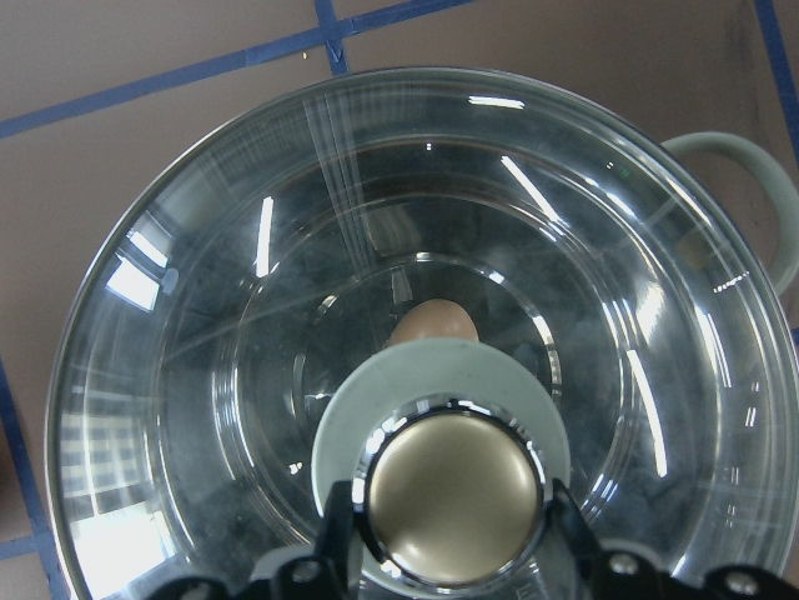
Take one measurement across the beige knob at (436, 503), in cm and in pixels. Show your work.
True size ≈ 4.2 cm
Edges: (371, 527), (536, 468)
Apparent size = √((536 - 371)² + (527 - 468)²) = 175 px
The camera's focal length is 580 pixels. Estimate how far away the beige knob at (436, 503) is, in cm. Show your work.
Distance from the camera = focal length × true size / apparent size = 580 × 4.2 / 175 = 13.9 cm
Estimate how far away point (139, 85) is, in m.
0.331
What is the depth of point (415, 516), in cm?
13.8
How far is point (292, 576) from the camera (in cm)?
10.8
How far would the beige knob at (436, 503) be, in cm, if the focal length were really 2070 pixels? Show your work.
Distance from the camera = focal length × true size / apparent size = 2070 × 4.2 / 175 = 49.7 cm
